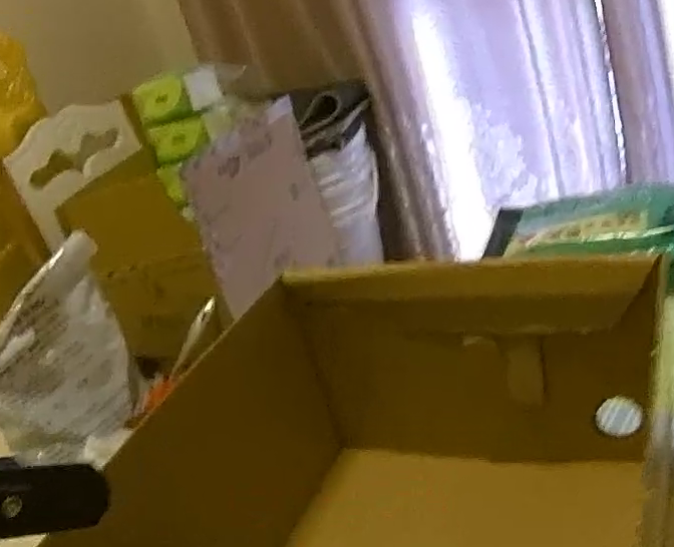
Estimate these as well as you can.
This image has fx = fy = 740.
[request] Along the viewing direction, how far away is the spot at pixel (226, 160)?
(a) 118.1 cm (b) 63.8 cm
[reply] (a) 118.1 cm
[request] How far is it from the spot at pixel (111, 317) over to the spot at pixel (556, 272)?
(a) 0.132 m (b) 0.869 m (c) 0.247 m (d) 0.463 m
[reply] (b) 0.869 m
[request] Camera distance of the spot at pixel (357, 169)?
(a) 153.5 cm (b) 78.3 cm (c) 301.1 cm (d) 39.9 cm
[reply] (a) 153.5 cm
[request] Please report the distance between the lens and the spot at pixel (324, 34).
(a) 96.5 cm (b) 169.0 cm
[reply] (b) 169.0 cm
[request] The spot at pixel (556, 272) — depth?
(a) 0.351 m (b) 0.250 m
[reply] (a) 0.351 m
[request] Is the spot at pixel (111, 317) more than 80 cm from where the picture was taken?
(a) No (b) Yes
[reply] (b) Yes
